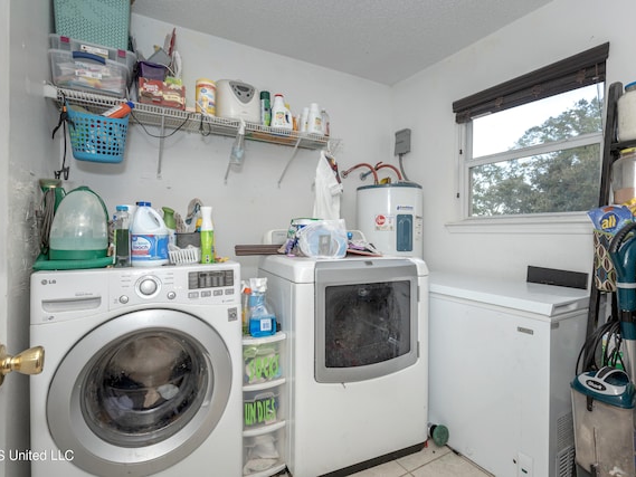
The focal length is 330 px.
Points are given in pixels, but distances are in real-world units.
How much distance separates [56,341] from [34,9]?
1307 millimetres

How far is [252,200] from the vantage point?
2322mm

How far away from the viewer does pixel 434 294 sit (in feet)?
5.84

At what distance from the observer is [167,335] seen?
4.30 ft

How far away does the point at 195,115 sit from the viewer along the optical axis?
1855mm

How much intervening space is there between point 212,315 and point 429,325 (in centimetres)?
116

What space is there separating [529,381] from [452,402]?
475 millimetres

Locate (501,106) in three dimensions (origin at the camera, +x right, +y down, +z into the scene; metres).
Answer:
(1.18, -0.84, 2.02)

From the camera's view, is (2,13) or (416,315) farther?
(416,315)

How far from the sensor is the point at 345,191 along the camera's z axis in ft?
8.89

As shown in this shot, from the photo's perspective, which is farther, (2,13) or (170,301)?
(170,301)

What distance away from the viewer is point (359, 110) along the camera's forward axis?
8.95 ft

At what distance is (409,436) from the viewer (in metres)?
1.63

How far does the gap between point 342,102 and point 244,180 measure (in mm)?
1066

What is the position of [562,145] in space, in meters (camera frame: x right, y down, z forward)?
(1.38, -0.52, 1.77)

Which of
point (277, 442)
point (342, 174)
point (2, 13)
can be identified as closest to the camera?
point (2, 13)

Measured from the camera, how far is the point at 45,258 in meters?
1.29

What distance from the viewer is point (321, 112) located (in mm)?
2199

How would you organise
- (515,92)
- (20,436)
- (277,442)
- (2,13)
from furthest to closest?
(515,92) → (277,442) → (20,436) → (2,13)

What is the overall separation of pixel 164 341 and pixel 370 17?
6.85 feet

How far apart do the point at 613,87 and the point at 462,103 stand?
93cm

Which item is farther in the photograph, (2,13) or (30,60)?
(30,60)

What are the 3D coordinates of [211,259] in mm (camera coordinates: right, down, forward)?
(-466, 94, 1462)
